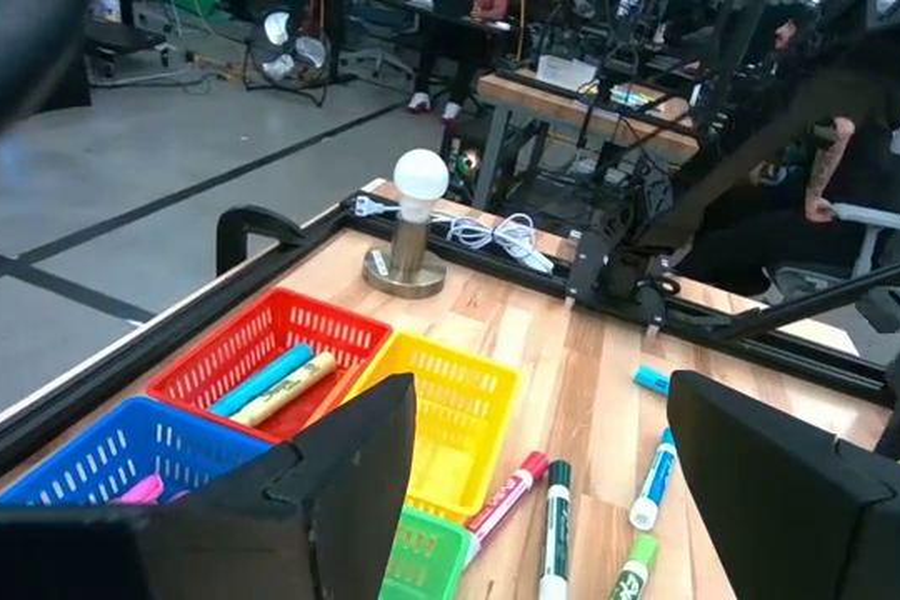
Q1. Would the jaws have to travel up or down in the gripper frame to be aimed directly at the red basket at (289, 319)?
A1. In the gripper's own frame, the vertical direction toward the red basket at (289, 319) is down.

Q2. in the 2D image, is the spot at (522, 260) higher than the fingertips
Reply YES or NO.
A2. YES.

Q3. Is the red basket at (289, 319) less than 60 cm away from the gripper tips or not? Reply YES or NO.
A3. YES

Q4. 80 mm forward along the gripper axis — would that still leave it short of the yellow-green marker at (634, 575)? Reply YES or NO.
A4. YES

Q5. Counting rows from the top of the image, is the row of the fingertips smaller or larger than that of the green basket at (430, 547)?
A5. The row number is smaller for the fingertips.

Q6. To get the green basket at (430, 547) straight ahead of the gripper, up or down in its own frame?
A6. Go down.

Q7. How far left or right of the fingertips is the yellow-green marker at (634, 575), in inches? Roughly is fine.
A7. Maybe 3 in to the right.

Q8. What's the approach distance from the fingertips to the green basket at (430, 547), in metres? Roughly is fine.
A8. 0.15 m forward.

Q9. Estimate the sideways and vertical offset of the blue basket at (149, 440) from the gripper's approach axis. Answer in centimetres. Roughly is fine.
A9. Move the gripper 23 cm to the left and 14 cm down.

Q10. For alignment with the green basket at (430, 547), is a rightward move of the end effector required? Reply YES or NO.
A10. NO

